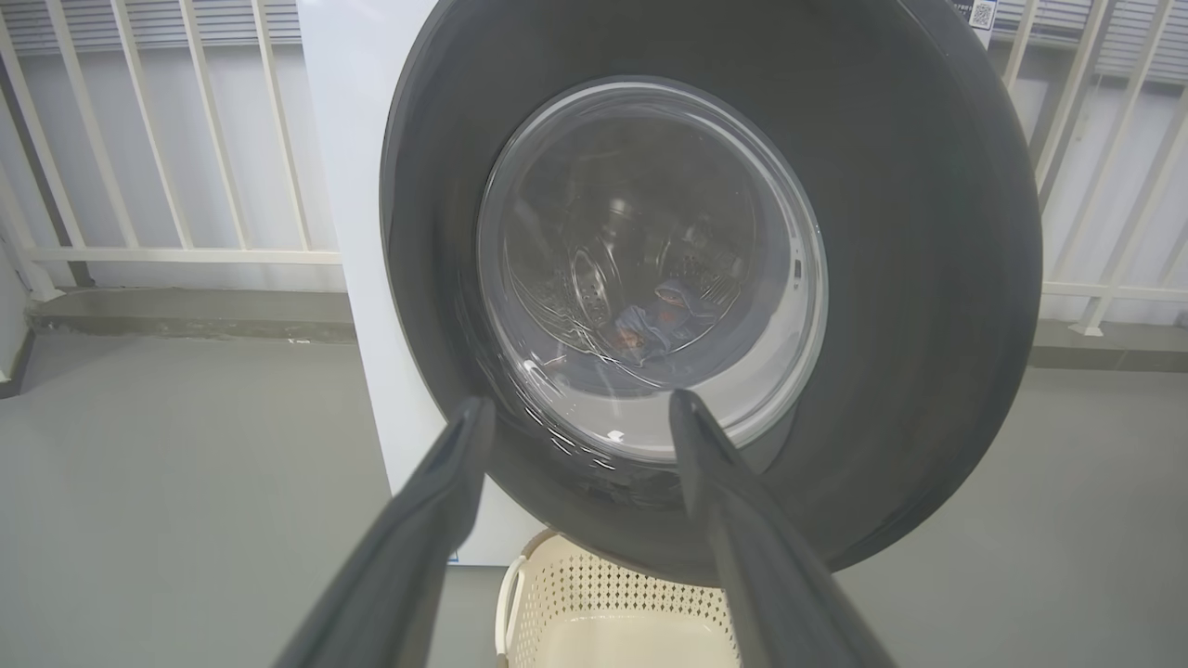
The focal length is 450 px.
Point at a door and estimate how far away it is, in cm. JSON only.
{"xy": [927, 278], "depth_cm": 24.4}
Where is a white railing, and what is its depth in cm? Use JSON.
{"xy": [139, 250], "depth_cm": 138.3}
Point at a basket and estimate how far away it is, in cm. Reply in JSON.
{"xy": [594, 603], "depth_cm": 62.2}
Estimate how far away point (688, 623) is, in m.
0.618
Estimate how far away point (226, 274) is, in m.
1.456
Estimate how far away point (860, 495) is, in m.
0.304
